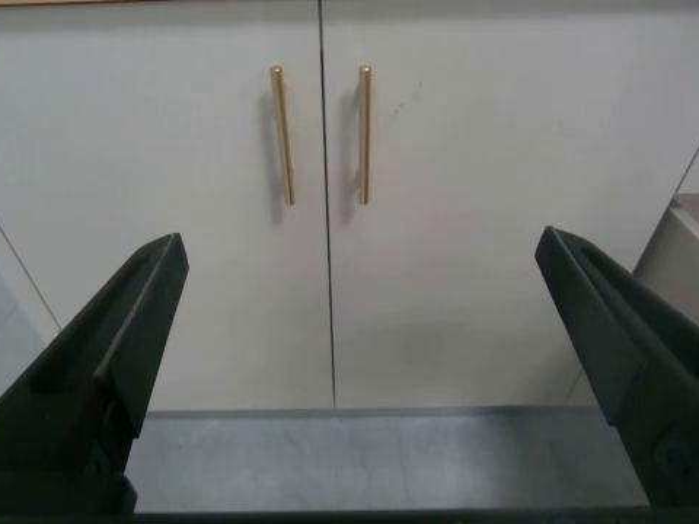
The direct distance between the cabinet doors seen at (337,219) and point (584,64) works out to 25.4 cm.
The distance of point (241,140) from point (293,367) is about 34.1 cm.
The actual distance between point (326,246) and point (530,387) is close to 40.7 cm.
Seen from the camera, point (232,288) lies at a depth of 55.0 cm.
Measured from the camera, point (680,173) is 48.2 cm away.
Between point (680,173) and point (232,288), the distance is 48.1 cm.
